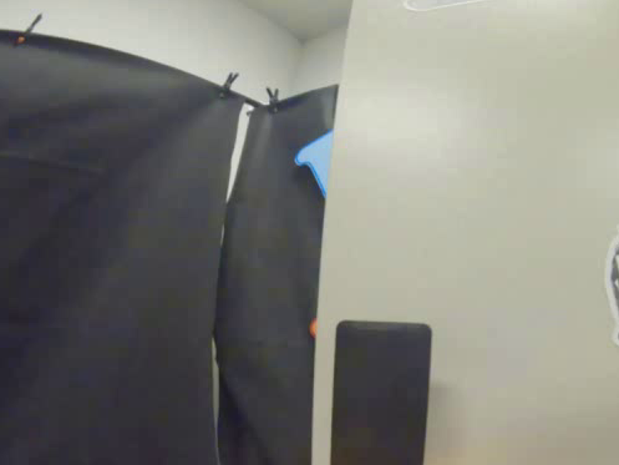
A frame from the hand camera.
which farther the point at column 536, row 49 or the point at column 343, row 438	point at column 536, row 49
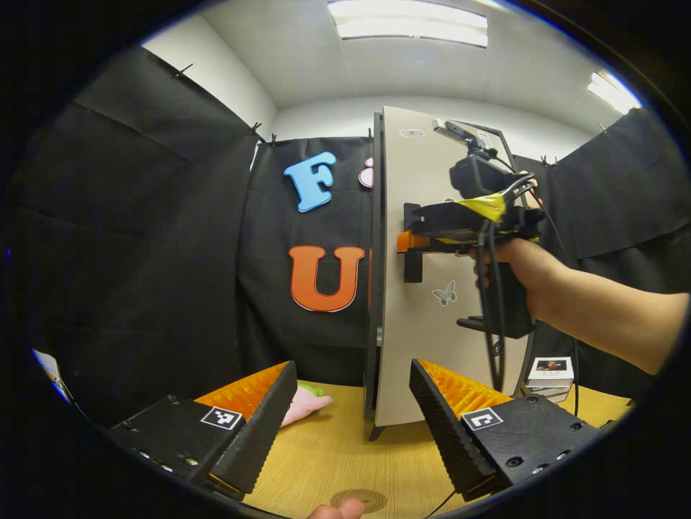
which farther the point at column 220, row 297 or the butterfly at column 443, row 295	point at column 220, row 297
